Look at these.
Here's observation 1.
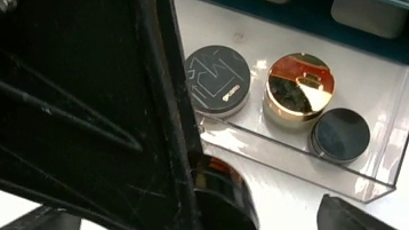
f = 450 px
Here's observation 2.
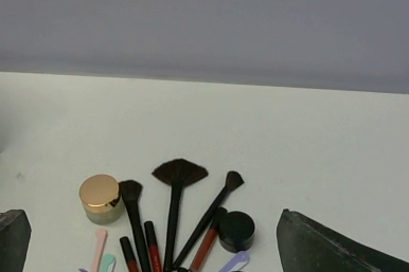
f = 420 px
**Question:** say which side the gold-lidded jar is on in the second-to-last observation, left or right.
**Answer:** Right.

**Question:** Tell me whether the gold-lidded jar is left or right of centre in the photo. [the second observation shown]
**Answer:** Left.

